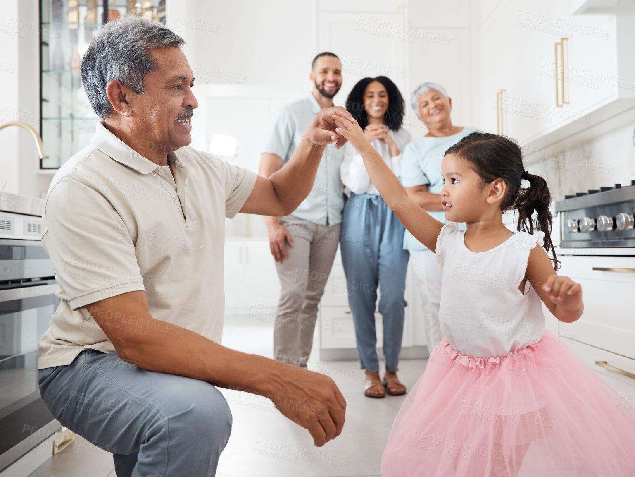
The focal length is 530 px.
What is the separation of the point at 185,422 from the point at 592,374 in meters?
0.93

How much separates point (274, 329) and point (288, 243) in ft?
1.34

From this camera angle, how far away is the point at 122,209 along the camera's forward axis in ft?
3.30

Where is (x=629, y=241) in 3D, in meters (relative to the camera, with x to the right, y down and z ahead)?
(0.99, 0.01, 1.68)

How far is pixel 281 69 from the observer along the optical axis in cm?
518

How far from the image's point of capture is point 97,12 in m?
3.40

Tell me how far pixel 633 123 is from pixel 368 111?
1222 mm

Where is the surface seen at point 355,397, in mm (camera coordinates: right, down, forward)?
(178, 753, 2512)

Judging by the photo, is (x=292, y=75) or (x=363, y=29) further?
(x=292, y=75)

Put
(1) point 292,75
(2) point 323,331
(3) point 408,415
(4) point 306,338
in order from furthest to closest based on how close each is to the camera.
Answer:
(1) point 292,75
(2) point 323,331
(4) point 306,338
(3) point 408,415

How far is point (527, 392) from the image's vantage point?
3.82 ft

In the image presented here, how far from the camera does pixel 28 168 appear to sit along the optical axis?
3070 mm

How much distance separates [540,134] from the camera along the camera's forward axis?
8.85 ft

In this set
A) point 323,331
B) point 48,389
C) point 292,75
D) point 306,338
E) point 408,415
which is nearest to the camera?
point 48,389

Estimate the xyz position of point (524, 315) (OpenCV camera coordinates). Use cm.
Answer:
(50, 19, 128)

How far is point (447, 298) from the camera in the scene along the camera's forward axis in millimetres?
1355

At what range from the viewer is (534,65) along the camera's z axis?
269 cm

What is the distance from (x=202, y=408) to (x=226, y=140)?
5.43 m

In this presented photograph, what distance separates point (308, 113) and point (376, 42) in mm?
1242

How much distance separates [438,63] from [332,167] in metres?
1.38

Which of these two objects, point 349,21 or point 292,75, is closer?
point 349,21

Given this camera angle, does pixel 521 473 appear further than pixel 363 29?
No

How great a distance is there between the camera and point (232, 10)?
17.1 feet
